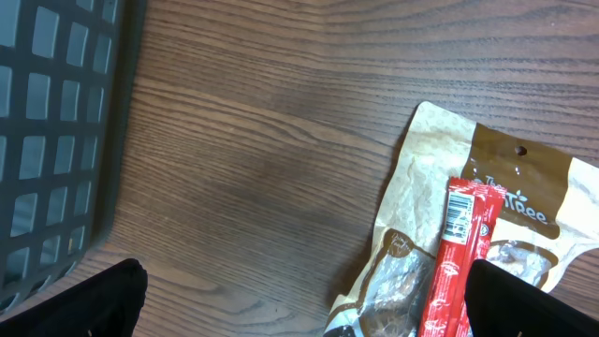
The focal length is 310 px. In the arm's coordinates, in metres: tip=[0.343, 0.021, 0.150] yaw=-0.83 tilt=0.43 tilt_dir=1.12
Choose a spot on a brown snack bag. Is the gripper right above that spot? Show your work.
Brown snack bag: pixel (546, 232)
Going straight down, the gripper lands at: (331, 200)
Gap right in the picture: about 0.148 m
Gap up in the picture: about -0.013 m
Picture right, in the arm's axes = (cos(yaw), sin(yaw)) = (cos(-0.83), sin(-0.83)) = (0.675, -0.738)
Picture up, in the arm's axes = (-sin(yaw), cos(yaw)) = (0.738, 0.675)
Move = gap right * picture right + gap up * picture up = 0.148 * (0.675, -0.738) + (-0.013) * (0.738, 0.675) = (0.090, -0.118) m
Target = tip + move = (0.343, 0.021) + (0.090, -0.118) = (0.433, -0.097) m
Distance to move = sqrt(0.090^2 + (-0.118)^2) = 0.148 m
Lined up (within 0.02 m)? 0.148 >= 0.02, so no
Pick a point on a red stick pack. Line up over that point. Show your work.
Red stick pack: pixel (474, 199)
Going straight down, the gripper lands at: (331, 200)
Gap right in the picture: about 0.097 m
Gap up in the picture: about 0.009 m
Picture right, in the arm's axes = (cos(yaw), sin(yaw)) = (cos(-0.83), sin(-0.83)) = (0.675, -0.738)
Picture up, in the arm's axes = (-sin(yaw), cos(yaw)) = (0.738, 0.675)
Move = gap right * picture right + gap up * picture up = 0.097 * (0.675, -0.738) + 0.009 * (0.738, 0.675) = (0.072, -0.066) m
Target = tip + move = (0.343, 0.021) + (0.072, -0.066) = (0.415, -0.045) m
Distance to move = sqrt(0.072^2 + (-0.066)^2) = 0.098 m
Lined up before moving (within 0.02 m)? 0.098 >= 0.02, so no
